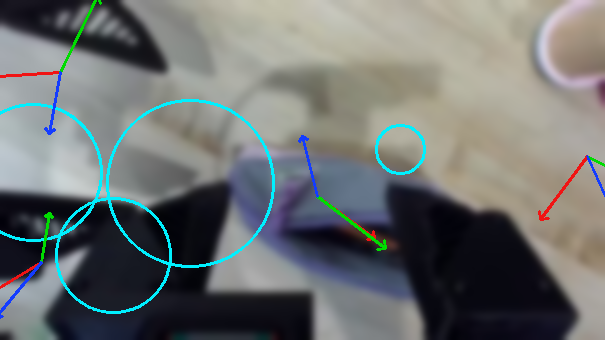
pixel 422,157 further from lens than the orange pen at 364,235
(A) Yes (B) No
(A) Yes

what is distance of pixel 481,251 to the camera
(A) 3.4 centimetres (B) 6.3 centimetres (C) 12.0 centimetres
(C) 12.0 centimetres

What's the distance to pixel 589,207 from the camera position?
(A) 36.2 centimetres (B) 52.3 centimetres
(A) 36.2 centimetres

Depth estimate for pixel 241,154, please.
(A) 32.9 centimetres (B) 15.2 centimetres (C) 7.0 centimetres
(A) 32.9 centimetres

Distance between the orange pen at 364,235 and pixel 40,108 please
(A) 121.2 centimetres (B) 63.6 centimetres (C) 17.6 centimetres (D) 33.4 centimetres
(D) 33.4 centimetres

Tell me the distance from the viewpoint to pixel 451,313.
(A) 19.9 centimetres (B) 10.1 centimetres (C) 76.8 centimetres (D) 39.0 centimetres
(B) 10.1 centimetres

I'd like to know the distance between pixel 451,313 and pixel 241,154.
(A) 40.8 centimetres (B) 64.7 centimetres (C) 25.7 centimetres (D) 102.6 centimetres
(C) 25.7 centimetres

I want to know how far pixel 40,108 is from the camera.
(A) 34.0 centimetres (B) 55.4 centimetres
(A) 34.0 centimetres

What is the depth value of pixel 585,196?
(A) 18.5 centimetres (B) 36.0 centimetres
(B) 36.0 centimetres

